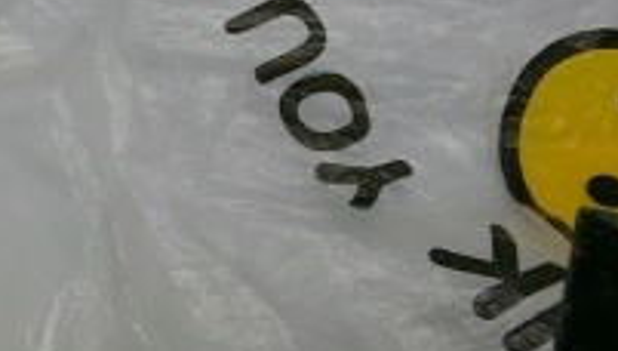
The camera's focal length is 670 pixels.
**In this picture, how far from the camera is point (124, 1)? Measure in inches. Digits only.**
9.0

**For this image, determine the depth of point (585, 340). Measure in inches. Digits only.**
3.8

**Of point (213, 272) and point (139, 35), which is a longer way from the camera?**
point (139, 35)

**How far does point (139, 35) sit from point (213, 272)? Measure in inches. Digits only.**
3.6

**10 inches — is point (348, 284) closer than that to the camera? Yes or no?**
Yes

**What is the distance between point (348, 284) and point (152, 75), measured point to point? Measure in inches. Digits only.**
3.7

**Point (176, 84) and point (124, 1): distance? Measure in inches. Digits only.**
1.7

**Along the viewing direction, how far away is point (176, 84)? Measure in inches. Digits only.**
8.4

